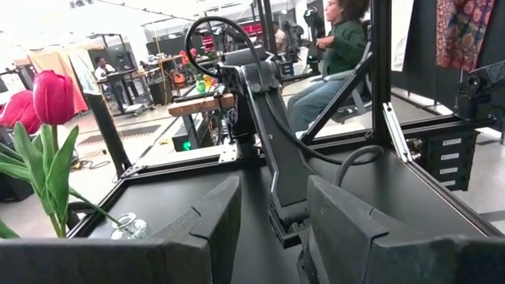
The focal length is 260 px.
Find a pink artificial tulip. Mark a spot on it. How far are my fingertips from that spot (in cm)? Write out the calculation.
Where the fingertips would meet: at (277, 188), depth ≈ 11.0 cm
Pink artificial tulip: at (53, 87), depth ≈ 21.4 cm
Ahead = object depth - fingertip depth = 21.4 - 11.0 = 10.4 cm
Right of the fingertips ≈ -18.0 cm
Down from the fingertips ≈ -6.7 cm
Distance = sqrt(ahead^2 + right^2 + down^2) = sqrt(10.4^2 + (-18.0)^2 + (-6.7)^2) = 21.8 cm
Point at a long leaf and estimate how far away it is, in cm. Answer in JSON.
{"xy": [57, 184], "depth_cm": 24.4}
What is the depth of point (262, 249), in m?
0.422
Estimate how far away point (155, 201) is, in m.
0.626
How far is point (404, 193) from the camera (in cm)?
47.7
